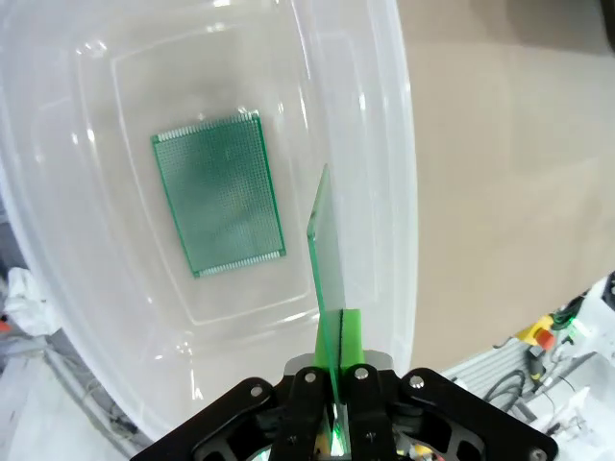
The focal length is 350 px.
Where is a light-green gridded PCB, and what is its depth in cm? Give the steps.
Pixel: (212, 162)
Edge pixels: (170, 207), (271, 181)
Size in pixels = sqrt((271 - 170)**2 + (207 - 181)**2) = 104 px
True size ~ 8.1 cm
Distance from the camera = focal length * true size / size in pixels = 350 * 8.1 / 104 = 27.3 cm
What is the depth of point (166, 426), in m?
0.23
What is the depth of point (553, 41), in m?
0.28
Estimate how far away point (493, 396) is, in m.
0.81
